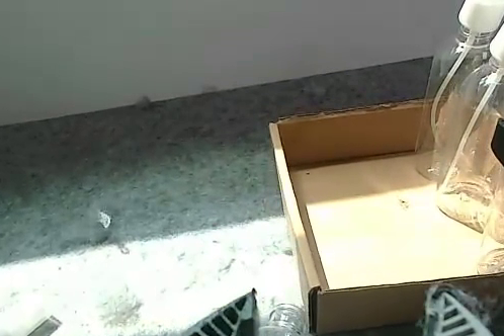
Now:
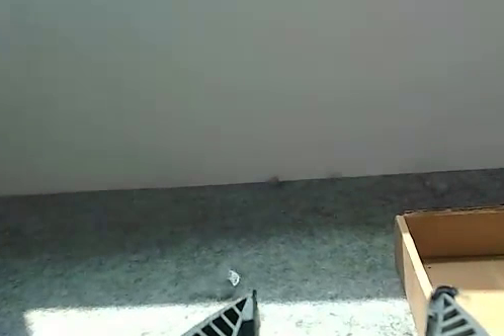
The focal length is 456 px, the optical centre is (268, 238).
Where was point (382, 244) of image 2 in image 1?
[262, 160]
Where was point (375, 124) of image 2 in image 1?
[244, 28]
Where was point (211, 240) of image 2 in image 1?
[79, 179]
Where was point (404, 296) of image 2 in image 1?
[284, 212]
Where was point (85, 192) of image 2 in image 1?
out of view
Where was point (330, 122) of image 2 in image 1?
[194, 29]
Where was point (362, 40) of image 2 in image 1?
out of view
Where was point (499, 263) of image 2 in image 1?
[373, 166]
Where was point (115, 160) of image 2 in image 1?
out of view
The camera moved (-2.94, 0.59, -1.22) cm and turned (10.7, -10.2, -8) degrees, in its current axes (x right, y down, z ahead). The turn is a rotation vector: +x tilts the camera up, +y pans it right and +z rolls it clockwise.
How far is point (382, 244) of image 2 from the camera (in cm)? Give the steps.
In image 1: (262, 160)
Lens distortion: small
Corrected for the turn = (262, 160) rotated by (-10.7, 10.2, 8) degrees = (348, 251)
Parallax in x = 348 − 382 = -34 px
Pixels from centre = 348 − 268 = 80 px
Depth = (focal length × move right − pixels from centre × move ahead) / parallax = (456 × (-2.94) − 80 × (-1.22)) / (-34) = (-1340.64 − (-97.6)) / (-34) = -1243.04 / (-34) = 36.6 cm
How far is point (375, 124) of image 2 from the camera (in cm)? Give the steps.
In image 1: (244, 28)
Lens distortion: small
Corrected for the turn = (244, 28) rotated by (-10.7, 10.2, 8) degrees = (347, 127)
Parallax in x = 347 − 375 = -28 px
Pixels from centre = 347 − 268 = 79 px
Depth = (focal length × move right − pixels from centre × move ahead) / parallax = (456 × (-2.94) − 79 × (-1.22)) / (-28) = (-1340.64 − (-96.38)) / (-28) = -1244.26 / (-28) = 44.4 cm
